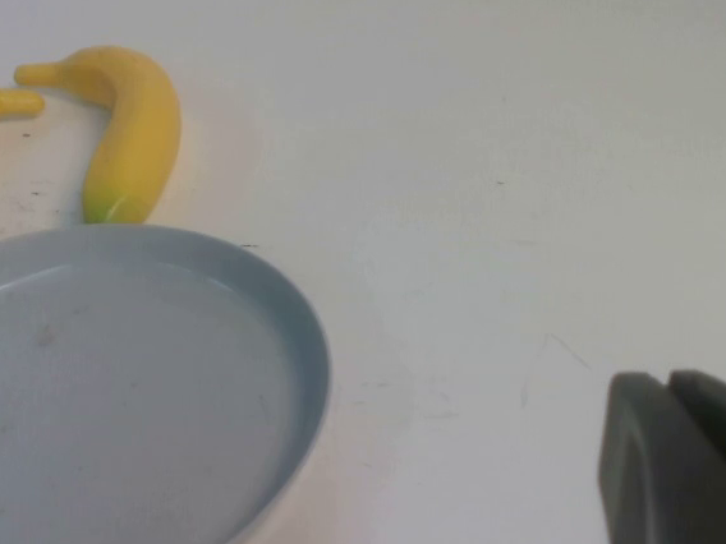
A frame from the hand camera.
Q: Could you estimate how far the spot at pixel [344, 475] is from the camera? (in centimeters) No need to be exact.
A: It's about 30 cm away.
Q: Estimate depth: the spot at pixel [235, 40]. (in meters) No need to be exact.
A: Maybe 0.58 m.
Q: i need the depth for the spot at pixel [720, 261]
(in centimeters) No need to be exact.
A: That's 41 cm.
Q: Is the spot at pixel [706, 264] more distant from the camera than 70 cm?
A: no
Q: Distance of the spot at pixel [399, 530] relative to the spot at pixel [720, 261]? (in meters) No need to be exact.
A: I get 0.24 m.
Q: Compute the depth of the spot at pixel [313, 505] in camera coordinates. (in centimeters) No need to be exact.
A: 29 cm or so.
